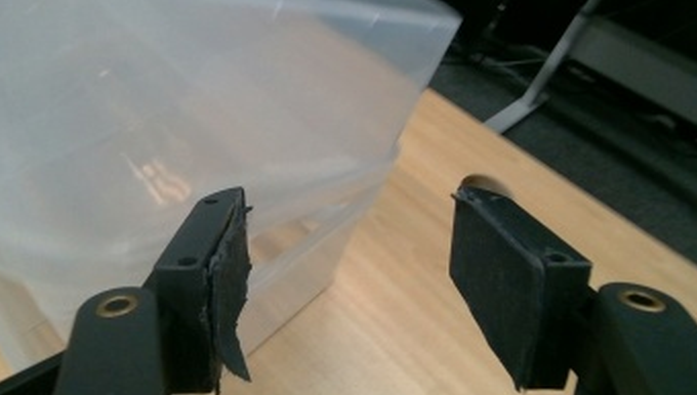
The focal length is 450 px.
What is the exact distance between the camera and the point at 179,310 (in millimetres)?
69

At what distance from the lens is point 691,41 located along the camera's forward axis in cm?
148.4

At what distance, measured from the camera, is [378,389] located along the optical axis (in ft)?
0.878

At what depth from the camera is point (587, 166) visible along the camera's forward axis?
5.074 feet

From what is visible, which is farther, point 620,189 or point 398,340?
point 620,189

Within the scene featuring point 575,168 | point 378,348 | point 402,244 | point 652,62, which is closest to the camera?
point 378,348

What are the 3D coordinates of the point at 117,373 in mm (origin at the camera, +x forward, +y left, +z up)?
(52, 28, -21)

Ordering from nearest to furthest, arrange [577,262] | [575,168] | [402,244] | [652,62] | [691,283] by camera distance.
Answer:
1. [577,262]
2. [402,244]
3. [691,283]
4. [652,62]
5. [575,168]

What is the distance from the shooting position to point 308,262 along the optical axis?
238 millimetres

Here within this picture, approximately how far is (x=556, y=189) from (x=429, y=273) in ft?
0.574

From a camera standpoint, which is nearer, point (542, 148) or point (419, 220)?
point (419, 220)

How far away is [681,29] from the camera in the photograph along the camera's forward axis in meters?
1.480

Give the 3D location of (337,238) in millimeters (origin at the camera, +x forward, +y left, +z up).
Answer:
(249, 7, -23)

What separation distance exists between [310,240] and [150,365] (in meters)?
0.151

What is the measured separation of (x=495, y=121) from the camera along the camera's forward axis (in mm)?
1569

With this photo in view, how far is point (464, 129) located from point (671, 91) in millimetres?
1282

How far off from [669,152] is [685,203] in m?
0.268

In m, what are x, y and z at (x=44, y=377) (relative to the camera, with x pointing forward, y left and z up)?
(0.060, 0.043, -0.026)

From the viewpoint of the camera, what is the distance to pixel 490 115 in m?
1.628

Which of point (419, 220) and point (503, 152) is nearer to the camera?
point (419, 220)

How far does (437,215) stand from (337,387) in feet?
0.539

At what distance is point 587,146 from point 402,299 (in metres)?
1.553

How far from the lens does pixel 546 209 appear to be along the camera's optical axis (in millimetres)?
404
